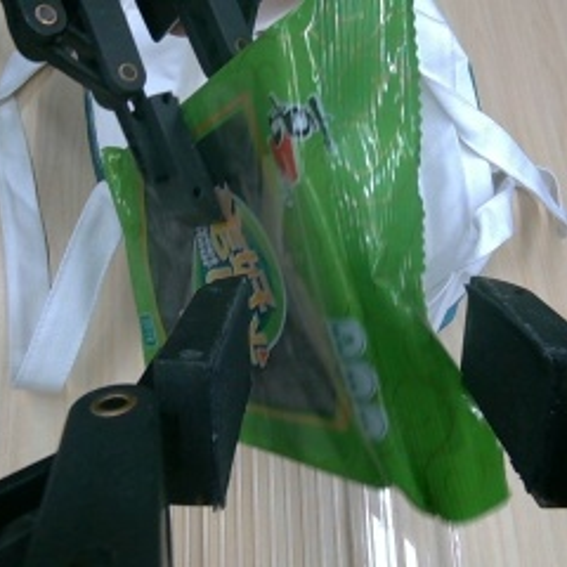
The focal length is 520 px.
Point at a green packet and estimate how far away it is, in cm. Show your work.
Pixel: (360, 407)
Endpoints: (250, 48), (334, 470)
Apparent size = √((334 − 250)² + (470 − 48)²) = 430 px
Physical size ≈ 10.2 cm
Depth = focal length × physical size ÷ apparent size = 520 × 10.2 ÷ 430 = 12.3 cm
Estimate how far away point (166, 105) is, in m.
0.142
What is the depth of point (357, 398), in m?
0.113
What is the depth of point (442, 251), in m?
0.299
